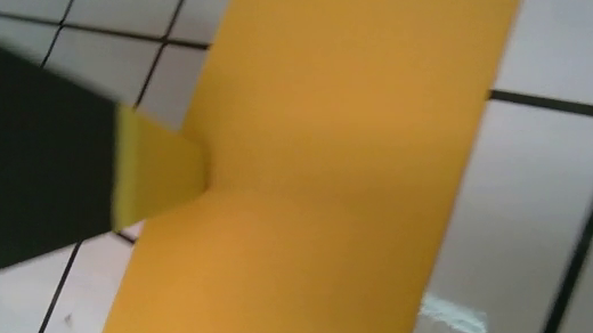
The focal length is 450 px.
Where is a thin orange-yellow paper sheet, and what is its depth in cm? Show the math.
Location: (352, 59)
Edge pixels: (207, 172), (435, 252)
Size in the image = √((435 − 207)² + (252 − 172)²) = 242 px
Real size ≈ 8.1 cm
Depth = focal length × real size ÷ size in the image = 450 × 8.1 ÷ 242 = 15.1 cm
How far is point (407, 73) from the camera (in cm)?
15.7
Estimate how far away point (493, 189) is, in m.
0.14
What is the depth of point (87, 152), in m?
0.12
